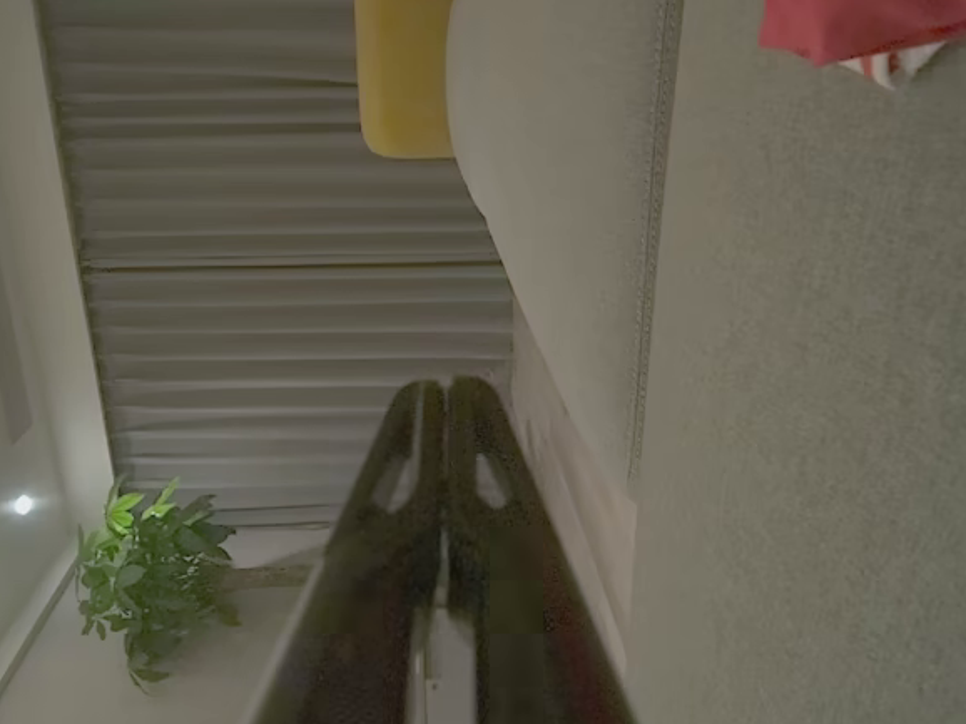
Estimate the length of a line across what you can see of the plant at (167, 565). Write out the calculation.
Real size: about 74.8 cm
Endpoints: (84, 627), (222, 525)
Size in pixels = sqrt((222 - 84)^2 + (627 - 525)^2) = 172 px
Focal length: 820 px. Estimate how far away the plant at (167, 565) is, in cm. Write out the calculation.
Distance from the camera = focal length * real size / size in pixels = 820 * 74.8 / 172 = 356.6 cm
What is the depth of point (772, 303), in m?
0.259
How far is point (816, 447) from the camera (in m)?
0.232
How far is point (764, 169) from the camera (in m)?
0.267
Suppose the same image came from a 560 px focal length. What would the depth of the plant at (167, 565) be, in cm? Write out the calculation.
Distance from the camera = focal length * real size / size in pixels = 560 * 74.8 / 172 = 243.5 cm
